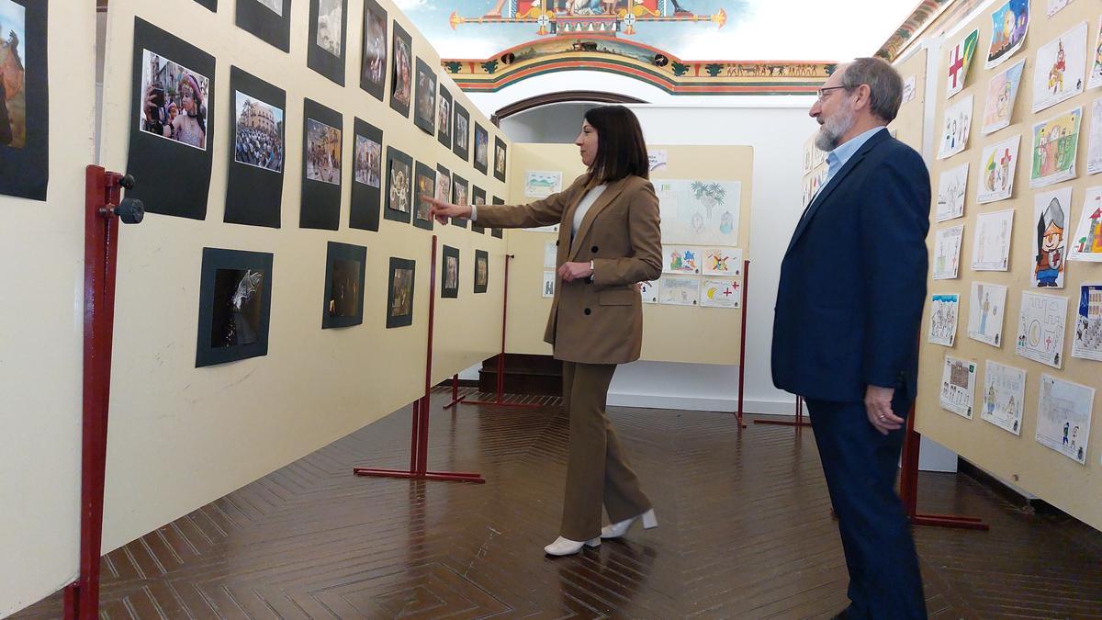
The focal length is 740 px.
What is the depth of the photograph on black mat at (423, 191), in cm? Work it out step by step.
Endpoints: (426, 164), (423, 229)
Real span ≈ 32.6 cm
Span in the image = √((426 − 423)² + (229 − 164)²) = 65 px
Depth = focal length × real span ÷ span in the image = 740 × 32.6 ÷ 65 = 371.1 cm
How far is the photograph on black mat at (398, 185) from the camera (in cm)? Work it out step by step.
Endpoints: (400, 151), (397, 222)
Real span ≈ 32.1 cm
Span in the image = √((400 − 397)² + (222 − 151)²) = 71 px
Depth = focal length × real span ÷ span in the image = 740 × 32.1 ÷ 71 = 334.6 cm
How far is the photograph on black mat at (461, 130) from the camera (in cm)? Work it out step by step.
Endpoints: (462, 105), (460, 157)
Real span ≈ 32.0 cm
Span in the image = √((462 − 460)² + (157 − 105)²) = 52 px
Depth = focal length × real span ÷ span in the image = 740 × 32.0 ÷ 52 = 455.4 cm
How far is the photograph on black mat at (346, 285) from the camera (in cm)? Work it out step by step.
Endpoints: (347, 243), (341, 328)
Real span ≈ 32.1 cm
Span in the image = √((347 − 341)² + (328 − 243)²) = 85 px
Depth = focal length × real span ÷ span in the image = 740 × 32.1 ÷ 85 = 279.5 cm
